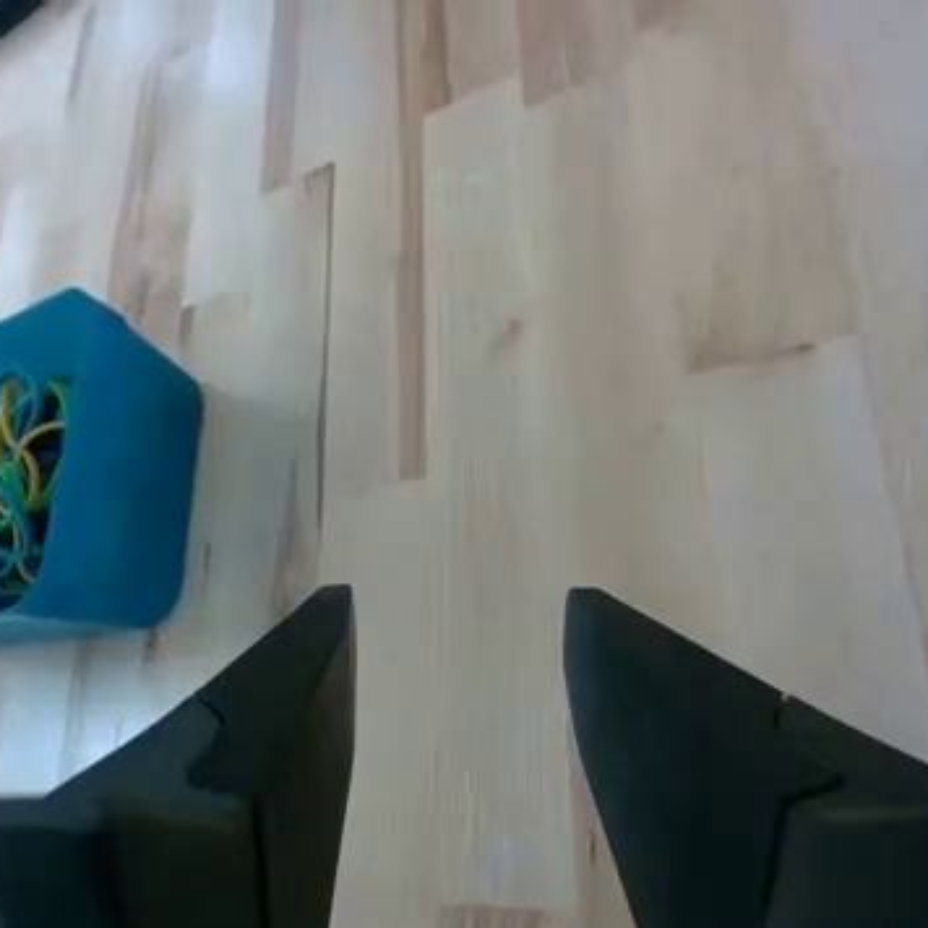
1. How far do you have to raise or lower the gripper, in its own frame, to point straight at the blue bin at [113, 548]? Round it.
7 centimetres down
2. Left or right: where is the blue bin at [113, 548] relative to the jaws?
left
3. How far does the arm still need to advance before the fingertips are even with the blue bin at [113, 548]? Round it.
around 18 centimetres
